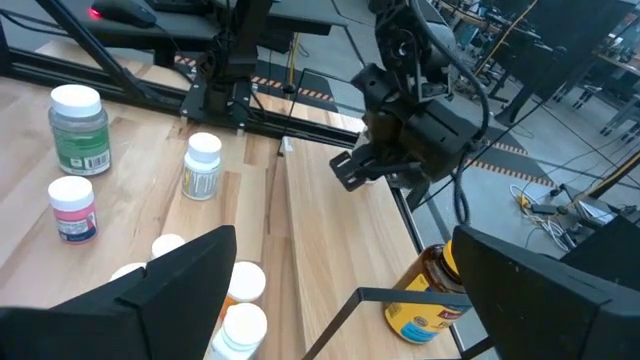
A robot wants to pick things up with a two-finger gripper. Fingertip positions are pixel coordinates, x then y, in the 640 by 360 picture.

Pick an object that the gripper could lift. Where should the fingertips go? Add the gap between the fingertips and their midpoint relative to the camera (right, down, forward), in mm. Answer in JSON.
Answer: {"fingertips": [[177, 156], [226, 163]], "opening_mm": 67, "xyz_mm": [-166, -32, 468]}

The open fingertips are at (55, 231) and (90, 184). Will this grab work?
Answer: Yes

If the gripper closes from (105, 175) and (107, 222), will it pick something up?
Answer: No

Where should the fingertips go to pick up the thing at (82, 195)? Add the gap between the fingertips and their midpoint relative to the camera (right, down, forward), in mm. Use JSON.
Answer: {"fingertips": [[39, 212], [105, 201]], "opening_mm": 60, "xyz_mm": [-274, 27, 364]}

